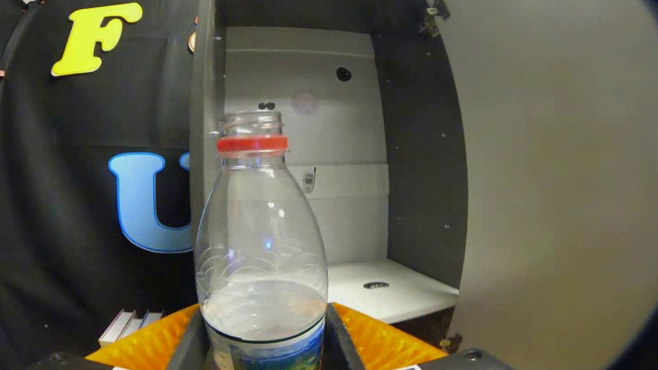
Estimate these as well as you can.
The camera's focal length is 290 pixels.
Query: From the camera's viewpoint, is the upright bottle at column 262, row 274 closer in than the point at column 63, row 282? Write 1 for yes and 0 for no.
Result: 1
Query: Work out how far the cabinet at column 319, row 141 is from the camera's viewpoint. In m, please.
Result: 0.601 m
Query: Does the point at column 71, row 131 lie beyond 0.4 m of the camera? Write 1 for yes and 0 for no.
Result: 1
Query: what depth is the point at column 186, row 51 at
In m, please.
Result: 0.668 m
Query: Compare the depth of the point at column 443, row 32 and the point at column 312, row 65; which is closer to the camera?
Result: the point at column 443, row 32
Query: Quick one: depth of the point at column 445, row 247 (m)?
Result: 0.432 m
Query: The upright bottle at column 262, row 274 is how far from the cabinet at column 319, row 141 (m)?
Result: 0.517 m
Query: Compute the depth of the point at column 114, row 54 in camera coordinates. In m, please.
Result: 0.574 m
